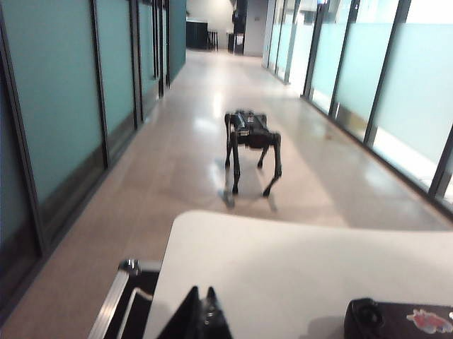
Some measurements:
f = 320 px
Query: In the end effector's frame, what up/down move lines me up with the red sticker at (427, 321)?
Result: down 26.8 centimeters
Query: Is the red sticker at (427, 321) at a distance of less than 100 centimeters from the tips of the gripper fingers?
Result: yes
